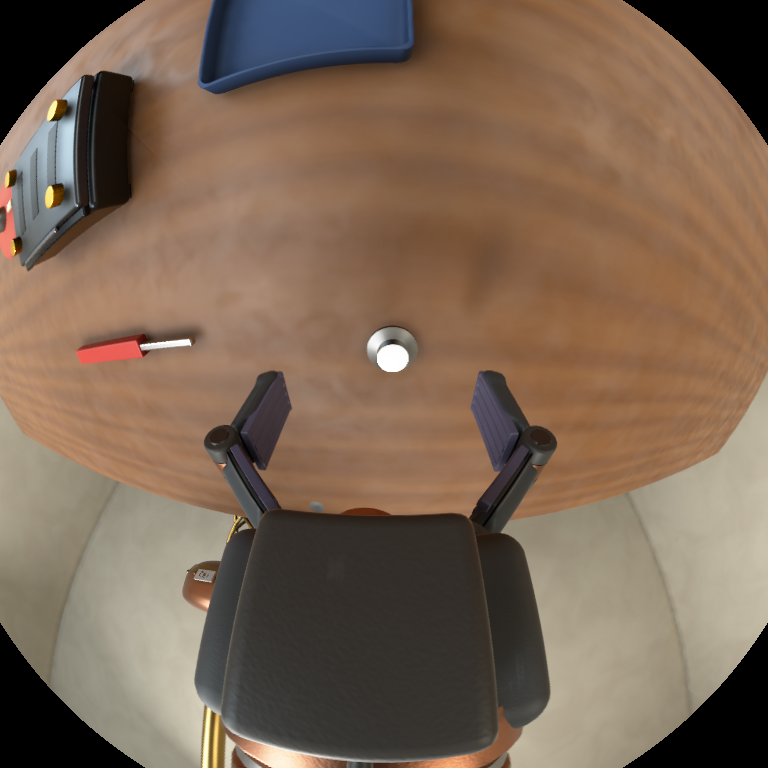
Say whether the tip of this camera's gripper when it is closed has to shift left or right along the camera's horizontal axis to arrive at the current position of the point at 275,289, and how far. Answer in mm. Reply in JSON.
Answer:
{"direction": "left", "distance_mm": 68}

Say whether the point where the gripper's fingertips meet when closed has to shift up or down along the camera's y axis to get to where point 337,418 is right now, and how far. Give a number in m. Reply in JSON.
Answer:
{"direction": "down", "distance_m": 0.026}

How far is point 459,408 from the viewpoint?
0.708 ft

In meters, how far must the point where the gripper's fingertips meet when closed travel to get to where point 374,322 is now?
0.056

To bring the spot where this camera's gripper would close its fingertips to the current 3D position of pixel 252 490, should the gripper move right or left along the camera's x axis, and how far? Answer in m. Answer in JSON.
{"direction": "left", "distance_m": 0.039}

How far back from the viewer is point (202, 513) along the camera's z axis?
5.722 feet

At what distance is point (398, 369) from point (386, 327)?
28mm

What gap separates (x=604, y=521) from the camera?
62.17 inches

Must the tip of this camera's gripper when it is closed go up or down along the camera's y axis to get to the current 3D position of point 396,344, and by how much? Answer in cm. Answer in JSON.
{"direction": "up", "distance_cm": 2.7}

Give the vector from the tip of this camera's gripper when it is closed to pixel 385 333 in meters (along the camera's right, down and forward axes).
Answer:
(0.003, -0.035, 0.037)

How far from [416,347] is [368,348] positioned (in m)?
0.032

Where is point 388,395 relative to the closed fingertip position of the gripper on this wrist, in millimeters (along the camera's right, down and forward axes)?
(5, 6, 72)

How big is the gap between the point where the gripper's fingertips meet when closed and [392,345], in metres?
0.041

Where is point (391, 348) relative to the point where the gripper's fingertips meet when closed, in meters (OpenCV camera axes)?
(0.007, -0.025, 0.032)

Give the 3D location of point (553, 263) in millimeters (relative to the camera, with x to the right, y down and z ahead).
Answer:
(111, -79, 143)

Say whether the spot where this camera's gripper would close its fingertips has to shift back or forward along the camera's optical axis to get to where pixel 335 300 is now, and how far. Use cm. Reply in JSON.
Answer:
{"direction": "forward", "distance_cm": 2.8}

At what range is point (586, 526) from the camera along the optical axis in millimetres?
1588

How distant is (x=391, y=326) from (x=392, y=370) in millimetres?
29

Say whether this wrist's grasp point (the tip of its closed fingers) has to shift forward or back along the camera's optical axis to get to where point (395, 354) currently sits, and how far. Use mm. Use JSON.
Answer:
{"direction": "forward", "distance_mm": 34}

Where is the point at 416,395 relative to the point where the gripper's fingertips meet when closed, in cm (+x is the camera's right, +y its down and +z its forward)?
(2.7, 0.6, 7.2)
